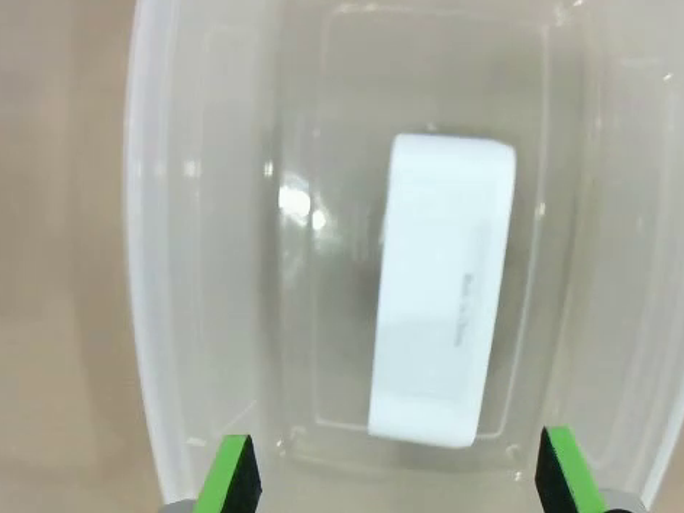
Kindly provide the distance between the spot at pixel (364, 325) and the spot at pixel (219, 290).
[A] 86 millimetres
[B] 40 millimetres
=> A
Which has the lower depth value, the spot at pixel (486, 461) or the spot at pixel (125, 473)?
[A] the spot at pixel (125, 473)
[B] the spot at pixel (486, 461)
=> B
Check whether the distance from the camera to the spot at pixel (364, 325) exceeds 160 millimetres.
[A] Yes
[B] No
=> A
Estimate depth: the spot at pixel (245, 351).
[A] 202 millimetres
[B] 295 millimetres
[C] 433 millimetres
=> B
